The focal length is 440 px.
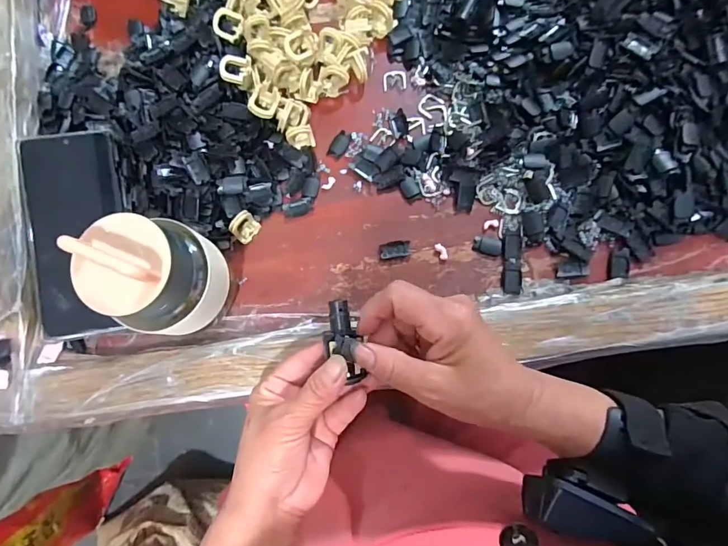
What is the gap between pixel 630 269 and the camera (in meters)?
0.343

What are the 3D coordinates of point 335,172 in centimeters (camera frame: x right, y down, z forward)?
(-2.5, -8.3, 36.3)

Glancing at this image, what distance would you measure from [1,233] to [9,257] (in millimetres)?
22

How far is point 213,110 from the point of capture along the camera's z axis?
1.130 feet

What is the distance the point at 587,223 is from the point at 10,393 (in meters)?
0.464

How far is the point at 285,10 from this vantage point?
366mm

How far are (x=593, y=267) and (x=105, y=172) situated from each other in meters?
0.394

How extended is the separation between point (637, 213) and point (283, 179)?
272 millimetres

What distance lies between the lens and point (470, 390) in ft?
0.814

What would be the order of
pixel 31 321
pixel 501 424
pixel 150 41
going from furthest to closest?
pixel 150 41 → pixel 31 321 → pixel 501 424

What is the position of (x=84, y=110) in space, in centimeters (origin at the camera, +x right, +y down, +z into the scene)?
(-23.5, -13.6, 35.2)

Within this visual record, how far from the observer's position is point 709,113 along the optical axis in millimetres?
337

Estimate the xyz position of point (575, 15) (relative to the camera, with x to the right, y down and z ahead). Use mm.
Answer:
(158, -195, 349)

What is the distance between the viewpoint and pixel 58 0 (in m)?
0.392

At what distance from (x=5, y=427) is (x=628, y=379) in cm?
68.6

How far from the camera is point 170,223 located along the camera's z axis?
0.901ft

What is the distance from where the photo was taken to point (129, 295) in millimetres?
238

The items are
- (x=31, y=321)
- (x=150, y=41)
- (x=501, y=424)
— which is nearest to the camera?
(x=501, y=424)

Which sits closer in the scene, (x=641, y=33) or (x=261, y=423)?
(x=261, y=423)

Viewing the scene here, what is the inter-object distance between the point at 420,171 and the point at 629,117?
0.511 feet

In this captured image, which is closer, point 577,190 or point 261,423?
point 261,423

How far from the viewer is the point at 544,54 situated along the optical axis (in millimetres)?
346
